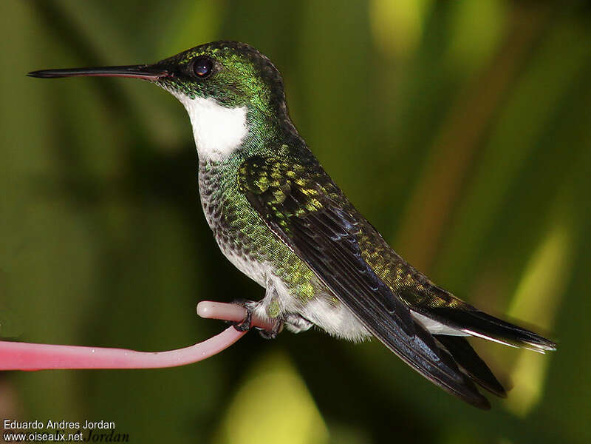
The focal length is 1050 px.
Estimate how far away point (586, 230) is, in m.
0.24
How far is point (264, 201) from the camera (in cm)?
17.7
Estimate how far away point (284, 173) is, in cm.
17.9
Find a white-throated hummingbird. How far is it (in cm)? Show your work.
Position in the image: (309, 226)
Edge pixels: (154, 64), (487, 408)
Apparent size = √((487 − 154)² + (408 − 64)²) = 479 px
Real size ≈ 8.1 cm
Depth = focal length × real size ÷ apparent size = 1050 × 8.1 ÷ 479 = 17.8 cm
